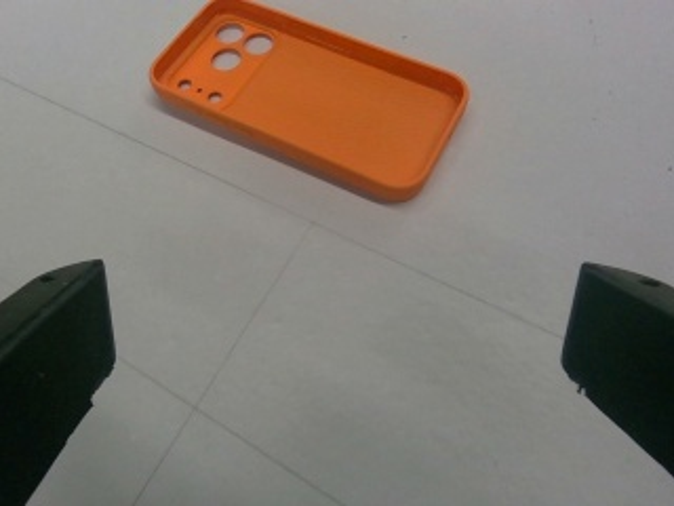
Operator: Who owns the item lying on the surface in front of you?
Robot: I can't tell from the photo who owns it.
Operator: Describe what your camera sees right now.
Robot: An orange phone case lies on a pale surface marked with thin lines, with two dark gripper fingers at the left and right edges.
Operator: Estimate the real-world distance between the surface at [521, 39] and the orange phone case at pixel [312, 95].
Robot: 5 in
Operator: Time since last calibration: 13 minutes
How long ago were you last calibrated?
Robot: I was last calibrated 13 minutes ago.
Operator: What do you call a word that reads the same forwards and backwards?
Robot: It is called a palindrome.
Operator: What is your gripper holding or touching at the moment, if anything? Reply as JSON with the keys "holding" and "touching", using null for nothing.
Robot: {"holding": null, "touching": null}
